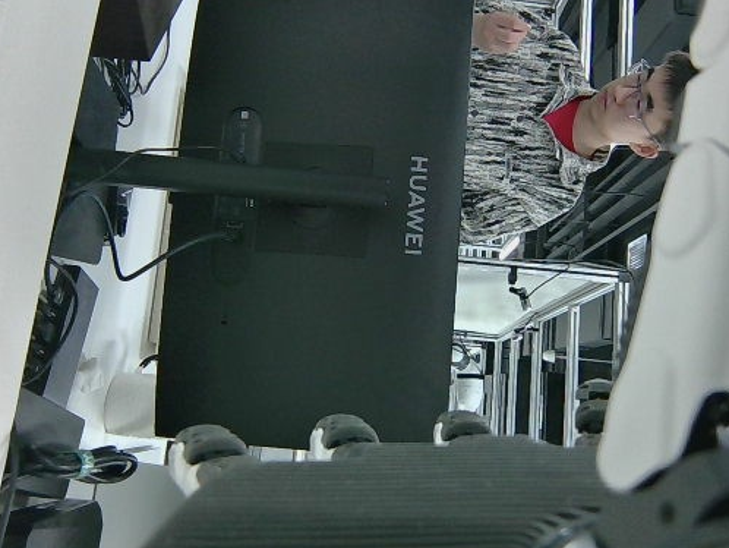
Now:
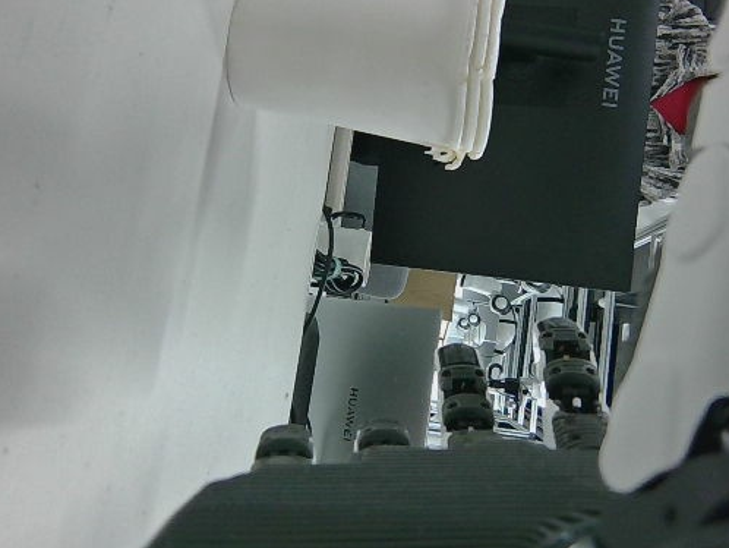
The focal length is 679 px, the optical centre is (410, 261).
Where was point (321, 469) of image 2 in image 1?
on the gripper
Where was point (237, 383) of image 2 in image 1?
out of view
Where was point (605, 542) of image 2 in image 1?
on the gripper
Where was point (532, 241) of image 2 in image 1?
[333, 408]
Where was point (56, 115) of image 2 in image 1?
out of view
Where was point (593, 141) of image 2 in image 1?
[396, 293]
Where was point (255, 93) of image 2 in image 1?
out of view
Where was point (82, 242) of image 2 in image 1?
out of view
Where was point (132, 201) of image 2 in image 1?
out of view
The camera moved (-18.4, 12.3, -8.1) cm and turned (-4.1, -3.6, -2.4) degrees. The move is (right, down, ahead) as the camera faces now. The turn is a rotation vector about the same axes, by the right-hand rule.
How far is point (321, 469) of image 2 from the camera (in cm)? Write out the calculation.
In image 1: it moves with the camera, so can't triangulate
Estimated depth ≈ 10.3 cm
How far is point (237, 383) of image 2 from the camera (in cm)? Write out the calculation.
In image 1: out of view, so can't triangulate
Estimated depth ≈ 39.6 cm
